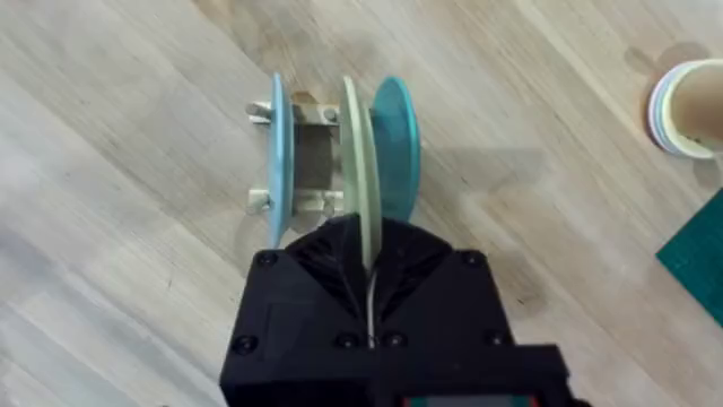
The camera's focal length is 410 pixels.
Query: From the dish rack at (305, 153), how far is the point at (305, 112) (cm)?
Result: around 3.4 centimetres
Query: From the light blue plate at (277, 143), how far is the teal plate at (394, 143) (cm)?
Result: around 6.9 centimetres
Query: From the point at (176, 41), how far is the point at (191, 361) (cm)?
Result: around 26.6 centimetres
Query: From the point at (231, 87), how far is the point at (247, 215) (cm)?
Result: around 10.4 centimetres
